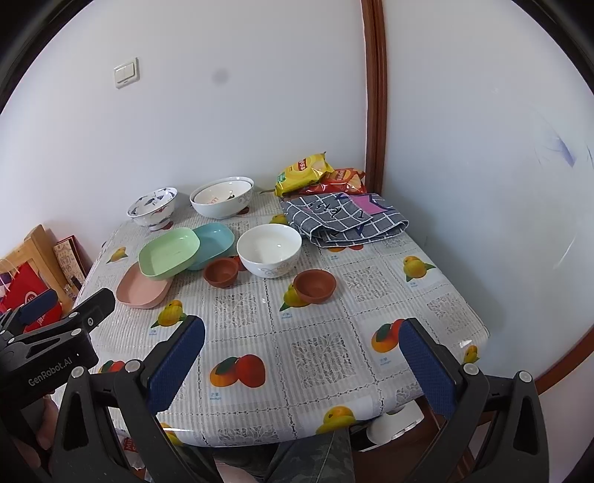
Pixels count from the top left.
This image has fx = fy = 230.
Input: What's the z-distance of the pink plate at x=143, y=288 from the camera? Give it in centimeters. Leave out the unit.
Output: 41.1
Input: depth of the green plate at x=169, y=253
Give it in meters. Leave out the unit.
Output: 0.460
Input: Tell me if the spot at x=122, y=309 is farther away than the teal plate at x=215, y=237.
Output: No
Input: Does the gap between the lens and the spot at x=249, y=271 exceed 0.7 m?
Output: No
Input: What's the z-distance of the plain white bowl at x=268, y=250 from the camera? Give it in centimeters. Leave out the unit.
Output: 47.7
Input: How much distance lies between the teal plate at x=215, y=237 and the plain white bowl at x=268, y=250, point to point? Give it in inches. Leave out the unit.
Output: 6.3
